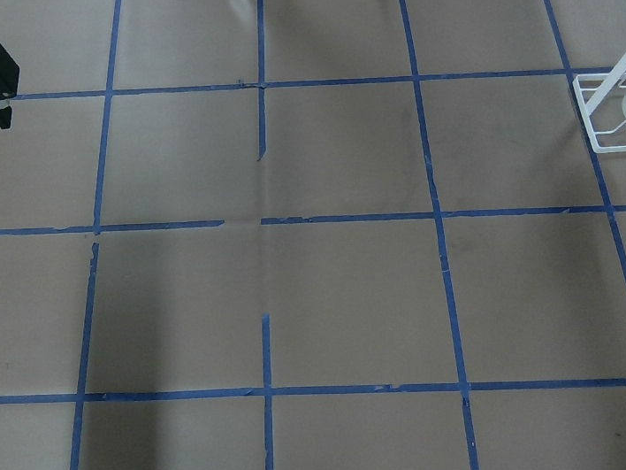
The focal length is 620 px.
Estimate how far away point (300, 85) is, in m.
0.981
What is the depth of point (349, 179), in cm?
90.4
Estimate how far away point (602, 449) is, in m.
0.741
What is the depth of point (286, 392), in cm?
78.2
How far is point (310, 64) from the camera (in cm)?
99.3
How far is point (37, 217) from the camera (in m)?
0.907
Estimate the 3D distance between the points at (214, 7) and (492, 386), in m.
0.735
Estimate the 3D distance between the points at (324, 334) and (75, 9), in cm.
70.6
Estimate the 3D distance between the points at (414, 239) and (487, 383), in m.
0.211
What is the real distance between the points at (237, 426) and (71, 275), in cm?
31.2
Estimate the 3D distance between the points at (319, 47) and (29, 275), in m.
0.572
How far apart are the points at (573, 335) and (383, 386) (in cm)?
25.7
